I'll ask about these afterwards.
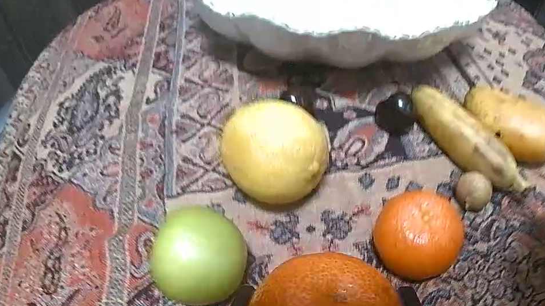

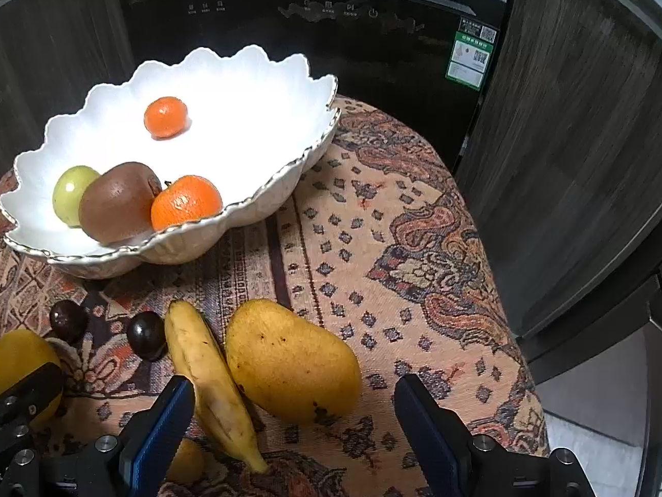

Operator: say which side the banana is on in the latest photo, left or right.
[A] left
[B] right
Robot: A
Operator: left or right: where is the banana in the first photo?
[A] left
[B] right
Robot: B
